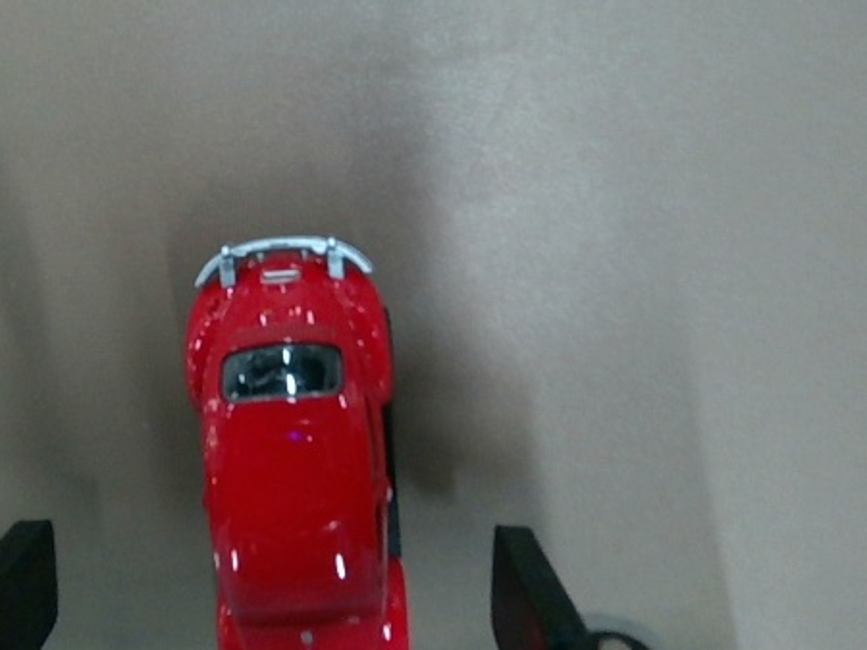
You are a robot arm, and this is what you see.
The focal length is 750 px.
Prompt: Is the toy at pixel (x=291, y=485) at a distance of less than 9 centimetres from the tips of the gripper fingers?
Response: yes

